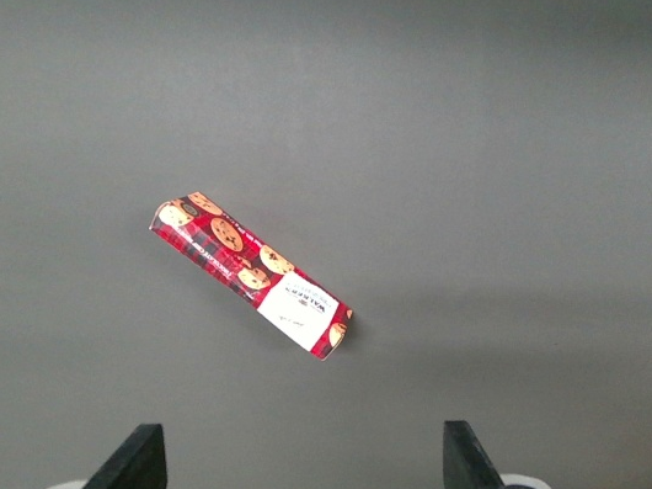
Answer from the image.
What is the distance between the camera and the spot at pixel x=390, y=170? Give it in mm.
549 mm

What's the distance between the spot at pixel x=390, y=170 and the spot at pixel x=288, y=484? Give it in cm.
42.9 cm

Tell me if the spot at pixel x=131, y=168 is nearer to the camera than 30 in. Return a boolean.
true

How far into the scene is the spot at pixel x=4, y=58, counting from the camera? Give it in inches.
21.2 in

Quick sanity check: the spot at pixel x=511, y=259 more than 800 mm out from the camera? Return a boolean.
false

